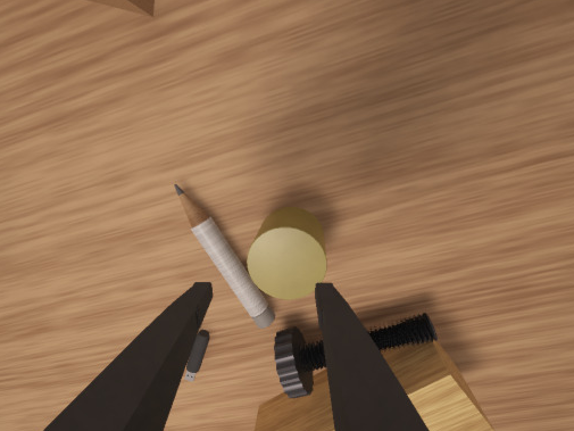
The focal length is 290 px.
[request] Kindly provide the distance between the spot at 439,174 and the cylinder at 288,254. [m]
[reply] They're about 0.116 metres apart.
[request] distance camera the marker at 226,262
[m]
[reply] Around 0.212 metres.
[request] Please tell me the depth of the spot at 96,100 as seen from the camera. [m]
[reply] About 0.201 metres from the camera.
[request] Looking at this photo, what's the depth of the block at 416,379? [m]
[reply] Looks like 0.190 metres.
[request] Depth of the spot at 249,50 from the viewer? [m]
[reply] It's 0.184 metres away.
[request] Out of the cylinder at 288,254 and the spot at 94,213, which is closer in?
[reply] The cylinder at 288,254 is closer to the camera.
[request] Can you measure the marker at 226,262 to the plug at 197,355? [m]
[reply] roughly 0.097 metres
